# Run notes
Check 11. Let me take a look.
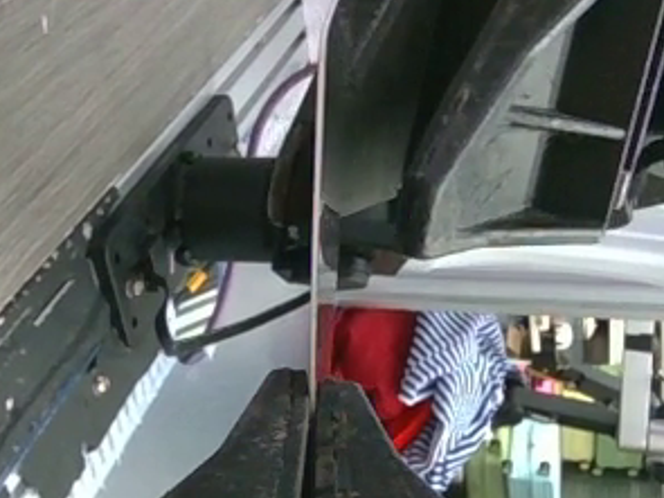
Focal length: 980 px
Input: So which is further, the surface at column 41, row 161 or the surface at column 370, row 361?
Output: The surface at column 370, row 361.
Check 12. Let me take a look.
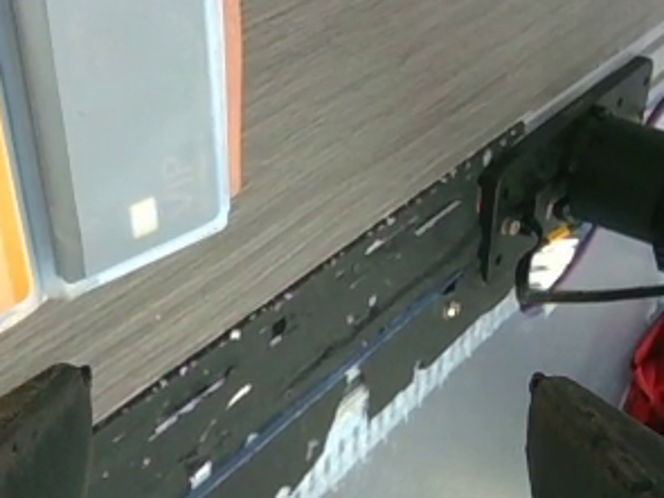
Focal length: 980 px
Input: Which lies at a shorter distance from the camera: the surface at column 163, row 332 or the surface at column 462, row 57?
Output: The surface at column 163, row 332.
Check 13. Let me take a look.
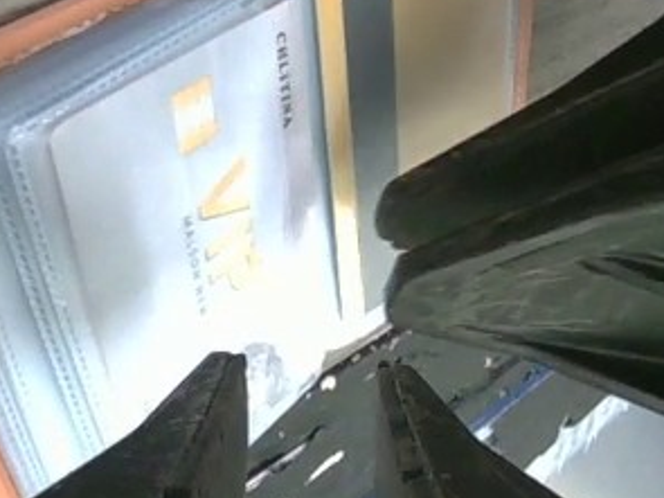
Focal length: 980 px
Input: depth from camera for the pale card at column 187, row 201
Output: Roughly 6 inches.
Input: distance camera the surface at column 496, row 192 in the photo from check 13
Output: Roughly 7 inches.
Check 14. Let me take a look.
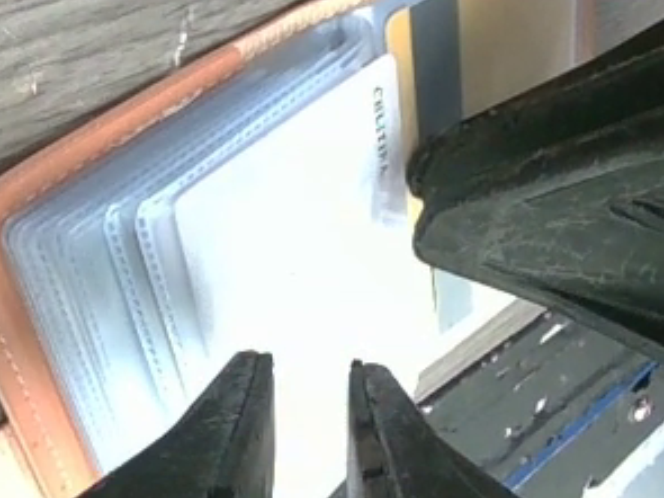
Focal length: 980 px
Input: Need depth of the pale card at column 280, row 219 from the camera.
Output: Roughly 7 inches.
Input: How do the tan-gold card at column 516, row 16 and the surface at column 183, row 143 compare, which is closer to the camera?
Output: The surface at column 183, row 143.
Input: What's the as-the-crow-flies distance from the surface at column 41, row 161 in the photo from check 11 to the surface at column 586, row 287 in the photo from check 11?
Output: Roughly 22 inches.
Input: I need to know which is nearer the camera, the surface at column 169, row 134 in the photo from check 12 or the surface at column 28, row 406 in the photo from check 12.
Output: The surface at column 28, row 406 in the photo from check 12.
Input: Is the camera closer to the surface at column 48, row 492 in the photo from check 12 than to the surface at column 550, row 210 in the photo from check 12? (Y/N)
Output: Y.
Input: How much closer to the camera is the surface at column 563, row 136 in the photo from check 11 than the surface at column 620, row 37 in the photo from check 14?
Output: 2 inches.
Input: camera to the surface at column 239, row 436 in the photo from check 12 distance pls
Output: Roughly 15 inches.
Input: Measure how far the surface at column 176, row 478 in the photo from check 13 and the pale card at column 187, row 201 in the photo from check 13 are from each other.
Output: Roughly 3 inches.
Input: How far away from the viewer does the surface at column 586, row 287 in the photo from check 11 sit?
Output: Roughly 34 inches.
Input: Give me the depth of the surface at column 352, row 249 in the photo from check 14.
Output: Roughly 7 inches.
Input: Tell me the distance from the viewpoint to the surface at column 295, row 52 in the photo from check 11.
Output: Roughly 32 inches.
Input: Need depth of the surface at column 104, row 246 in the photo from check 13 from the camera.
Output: Roughly 6 inches.
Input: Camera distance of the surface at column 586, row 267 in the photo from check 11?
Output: Roughly 34 inches.
